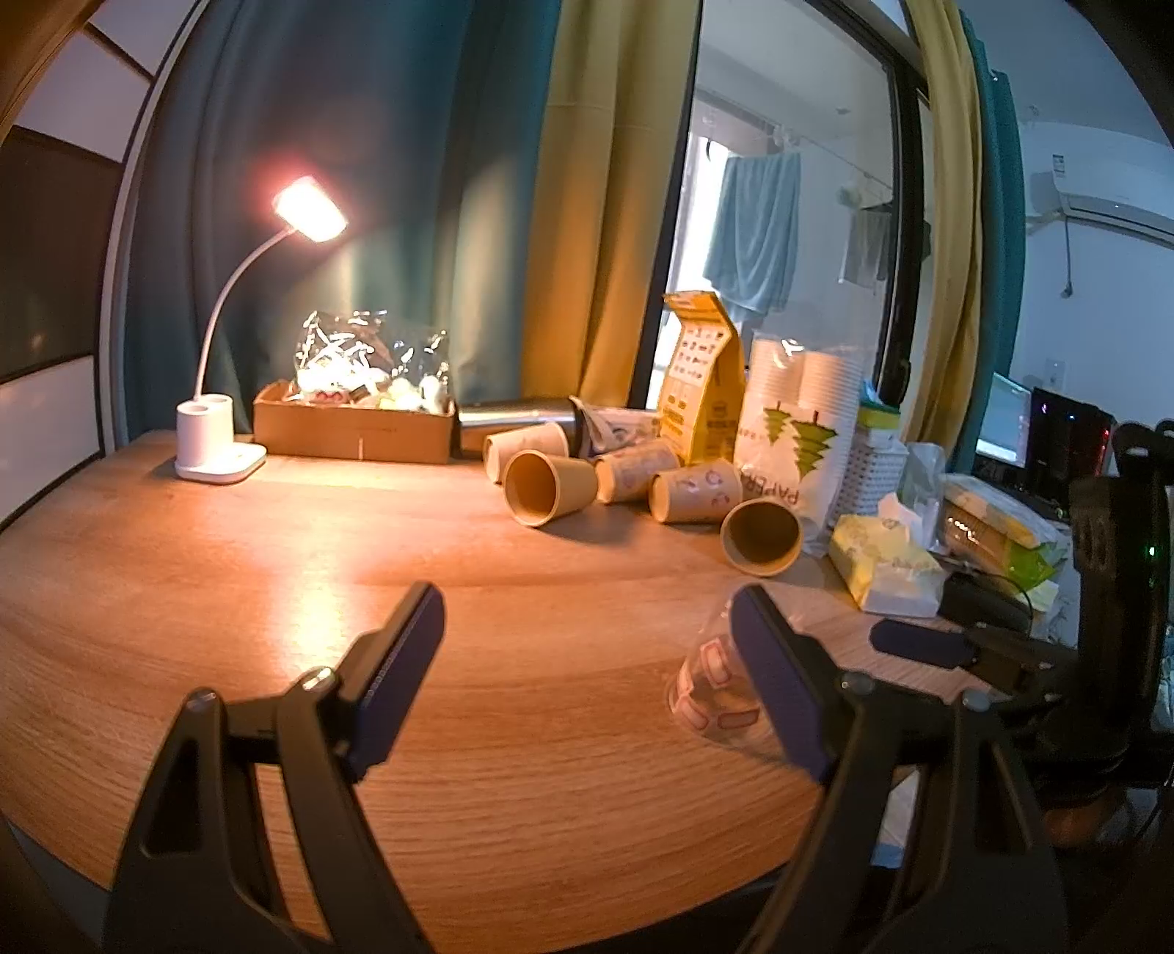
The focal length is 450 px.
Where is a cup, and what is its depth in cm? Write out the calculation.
Pixel: (703, 492)
Edge pixels: (648, 505), (741, 485)
Size in the image = √((741 - 648)² + (505 - 485)²) = 95 px
True size ≈ 10.3 cm
Distance from the camera = focal length · true size / size in the image = 450 · 10.3 / 95 = 48.8 cm
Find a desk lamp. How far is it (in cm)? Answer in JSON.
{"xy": [210, 455], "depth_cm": 36.4}
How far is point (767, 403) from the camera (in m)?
0.480
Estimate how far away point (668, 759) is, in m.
0.190
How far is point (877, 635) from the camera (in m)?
0.193
